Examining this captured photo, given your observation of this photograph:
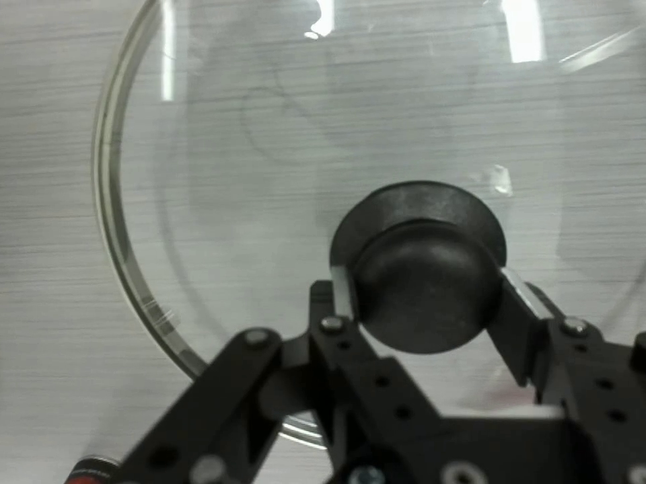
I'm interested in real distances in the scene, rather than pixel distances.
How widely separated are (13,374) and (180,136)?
0.667 feet

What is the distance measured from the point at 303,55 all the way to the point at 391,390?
0.15 m

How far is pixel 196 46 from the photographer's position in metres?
0.20

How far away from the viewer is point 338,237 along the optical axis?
0.17 meters

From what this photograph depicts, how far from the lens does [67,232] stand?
9.89 inches

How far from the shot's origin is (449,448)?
76mm

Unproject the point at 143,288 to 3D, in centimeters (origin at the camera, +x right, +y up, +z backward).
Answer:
(-8.2, -2.1, -22.6)

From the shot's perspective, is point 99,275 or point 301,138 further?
point 99,275

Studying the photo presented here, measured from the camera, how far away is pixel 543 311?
5.34 inches

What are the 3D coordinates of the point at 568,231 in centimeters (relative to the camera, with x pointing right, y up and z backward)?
(11.1, 0.5, -22.2)

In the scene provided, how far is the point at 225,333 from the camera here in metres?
0.28

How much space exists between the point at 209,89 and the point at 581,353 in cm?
16.9

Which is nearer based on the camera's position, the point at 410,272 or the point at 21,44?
the point at 410,272

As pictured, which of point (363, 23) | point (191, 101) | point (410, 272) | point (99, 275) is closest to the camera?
point (410, 272)

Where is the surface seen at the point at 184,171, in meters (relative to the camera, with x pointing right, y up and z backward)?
(-0.063, 0.032, -0.227)

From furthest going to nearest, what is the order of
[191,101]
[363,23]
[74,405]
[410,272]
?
[74,405] → [191,101] → [363,23] → [410,272]

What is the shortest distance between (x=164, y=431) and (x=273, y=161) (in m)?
0.15

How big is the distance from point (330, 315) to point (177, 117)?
4.94 inches

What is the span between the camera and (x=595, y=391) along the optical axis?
0.308 ft

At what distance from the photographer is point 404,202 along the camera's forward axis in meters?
0.16

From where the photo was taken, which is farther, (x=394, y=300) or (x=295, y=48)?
(x=295, y=48)

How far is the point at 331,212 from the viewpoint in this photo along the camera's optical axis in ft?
0.76

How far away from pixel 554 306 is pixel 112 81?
0.17 meters
